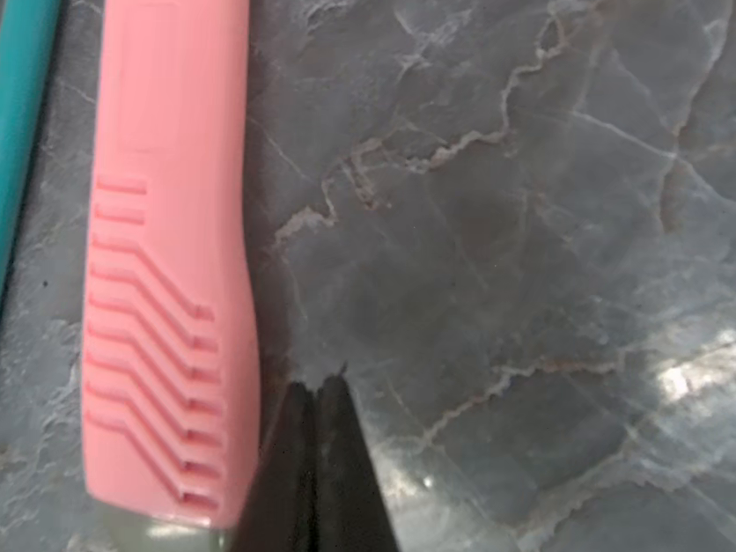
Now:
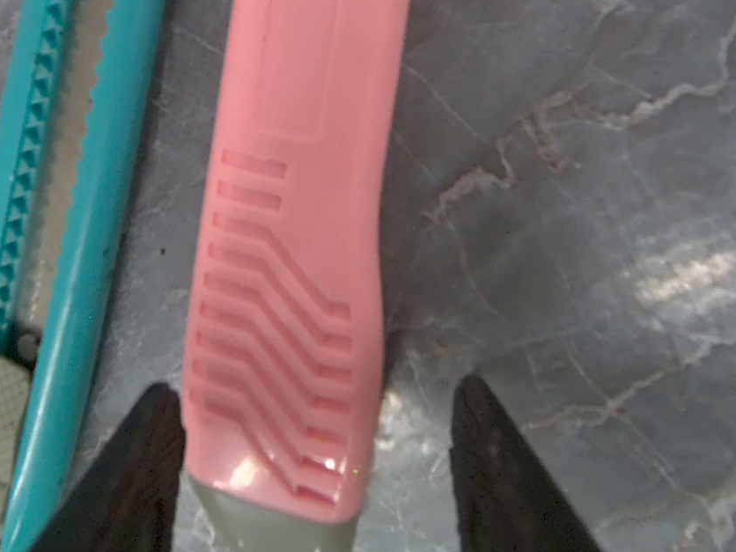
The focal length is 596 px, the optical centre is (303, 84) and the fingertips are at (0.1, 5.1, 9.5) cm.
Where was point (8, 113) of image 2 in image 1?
out of view
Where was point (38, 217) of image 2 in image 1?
out of view
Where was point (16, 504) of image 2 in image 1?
out of view
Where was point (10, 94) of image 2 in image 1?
out of view
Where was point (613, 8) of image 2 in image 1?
[412, 64]
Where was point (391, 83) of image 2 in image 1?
[234, 117]
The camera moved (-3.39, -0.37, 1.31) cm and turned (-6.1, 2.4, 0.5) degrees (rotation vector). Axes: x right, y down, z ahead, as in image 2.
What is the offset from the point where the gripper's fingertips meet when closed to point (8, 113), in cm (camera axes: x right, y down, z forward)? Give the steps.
In image 1: out of view, so can't triangulate
Estimated depth ≈ 11.3 cm
Right of the camera = (x - centre x) · depth / focal length = (8 - 303) · 11.3 / 596 = -5.6 cm
Down from the camera = (y - centre y) · depth / focal length = (113 - 84) · 11.3 / 596 = 0.5 cm
From the fingertips = (right, down, depth) - fingertips = (-5.6, 0.5, 11.3) - (0.1, 5.1, 9.5) = (-5.7, -4.6, 1.8) cm
Between the fingers? no
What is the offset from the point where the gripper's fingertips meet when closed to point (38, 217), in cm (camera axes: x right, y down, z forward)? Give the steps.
In image 1: out of view, so can't triangulate
Estimated depth ≈ 11.7 cm
Right of the camera ≈ -5.2 cm
Down from the camera ≈ 2.4 cm
From the fingertips = (right, down, depth) - fingertips = (-5.2, 2.4, 11.7) - (0.1, 5.1, 9.5) = (-5.3, -2.7, 2.2) cm
Between the fingers? no
